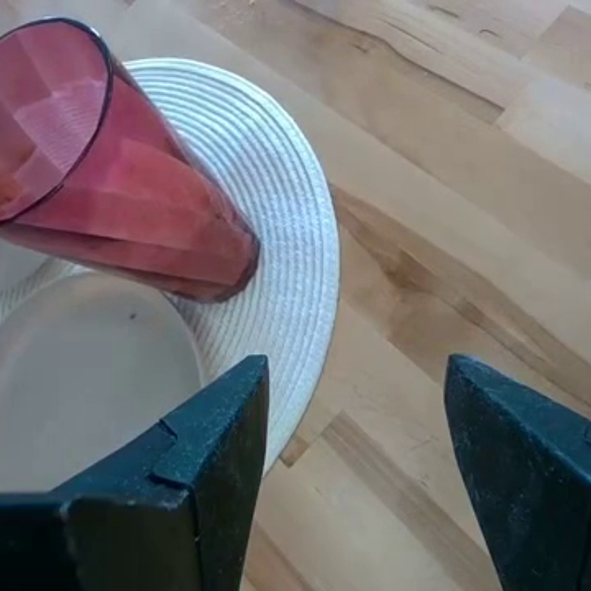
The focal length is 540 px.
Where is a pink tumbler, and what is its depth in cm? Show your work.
Location: (145, 212)
Endpoints: (73, 260), (131, 77)
Span in pixels = √((131 - 73)² + (260 - 77)²) = 192 px
Physical span ≈ 7.8 cm
Depth = focal length · physical span / span in pixels = 540 · 7.8 / 192 = 21.9 cm
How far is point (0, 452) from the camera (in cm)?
35.1
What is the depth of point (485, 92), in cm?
31.8
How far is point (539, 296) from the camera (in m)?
0.28
